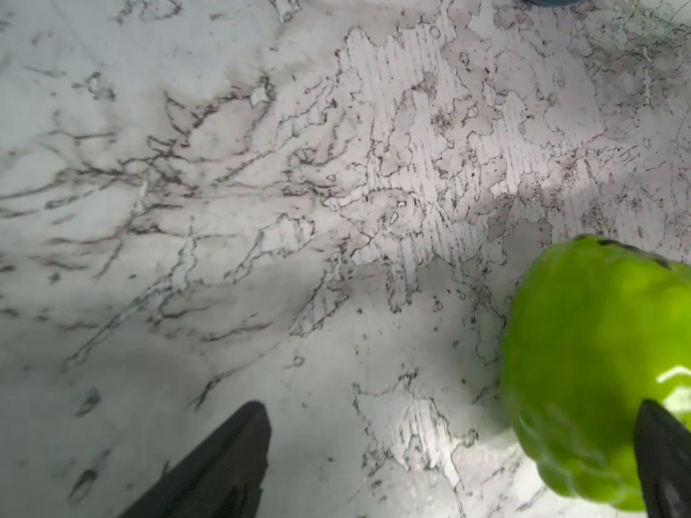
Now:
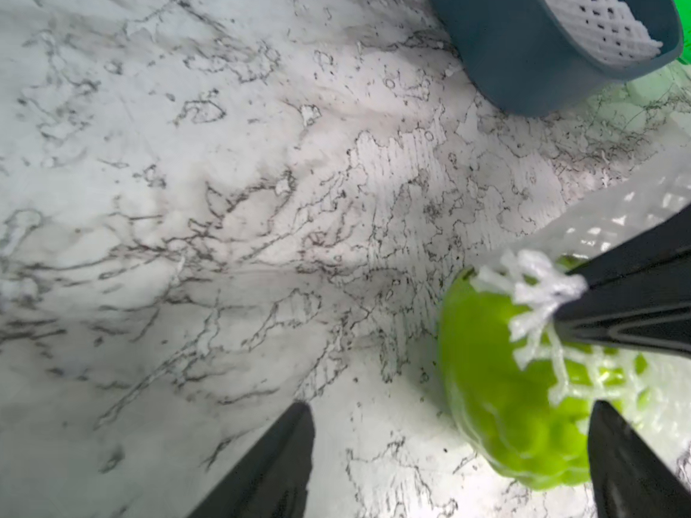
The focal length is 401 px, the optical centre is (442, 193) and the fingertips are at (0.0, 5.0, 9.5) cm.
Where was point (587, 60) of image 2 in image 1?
out of view
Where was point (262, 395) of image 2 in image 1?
[253, 330]
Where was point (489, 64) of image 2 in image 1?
out of view
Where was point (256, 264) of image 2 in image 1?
[234, 186]
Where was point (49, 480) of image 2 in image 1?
[18, 426]
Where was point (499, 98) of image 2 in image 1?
out of view
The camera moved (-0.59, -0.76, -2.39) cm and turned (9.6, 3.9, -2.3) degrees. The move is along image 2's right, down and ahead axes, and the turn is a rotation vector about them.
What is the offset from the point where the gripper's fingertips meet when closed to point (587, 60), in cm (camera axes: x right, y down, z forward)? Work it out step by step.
Match in image 1: out of view, so can't triangulate
Estimated depth ≈ 17.7 cm
Right of the camera ≈ 6.4 cm
Down from the camera ≈ -5.5 cm
Offset = (right, down, depth) - fingertips = (6.4, -5.5, 17.7) - (0.0, 5.0, 9.5) = (6.4, -10.5, 8.2) cm
Between the fingers? no
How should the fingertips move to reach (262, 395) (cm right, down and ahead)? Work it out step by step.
Match in image 1: (253, 330)
Lens distortion: small
Corrected for the turn = (253, 330) rotated by (-9.6, -3.9, 2.3) degrees = (195, 408)
Disparity in x = 195 - 262 = -67 px
Pixels from centre = 195 - 442 = -247 px
Depth = (focal length · move right - pixels from centre · move ahead) / disparity = (401 · (-0.59) - (-247) · (-2.39)) / (-67) = (-236.59 - 590.33) / (-67) = -826.92 / (-67) = 12.3 cm
Right of the camera ≈ -5.5 cm
Down from the camera ≈ 5.8 cm
Offset = (right, down, depth) - fingertips = (-5.5, 5.8, 12.3) - (0.0, 5.0, 9.5) = (-5.5, 0.8, 2.8) cm
Between the fingers? no
